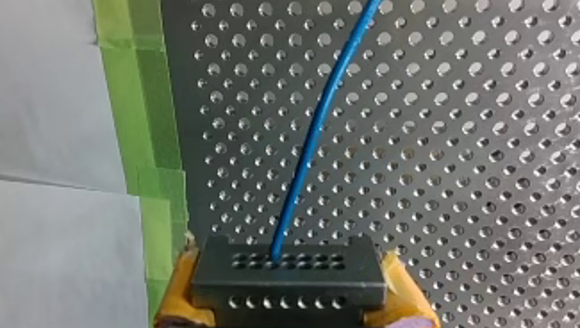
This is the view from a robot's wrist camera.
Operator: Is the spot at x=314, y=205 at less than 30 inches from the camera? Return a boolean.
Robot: true
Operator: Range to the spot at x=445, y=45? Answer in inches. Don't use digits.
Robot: fourteen inches
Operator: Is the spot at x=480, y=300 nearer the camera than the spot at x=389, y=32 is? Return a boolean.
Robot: false
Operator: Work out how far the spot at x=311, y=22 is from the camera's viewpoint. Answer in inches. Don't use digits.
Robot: fifteen inches
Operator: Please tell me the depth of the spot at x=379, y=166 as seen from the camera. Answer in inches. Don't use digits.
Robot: sixteen inches
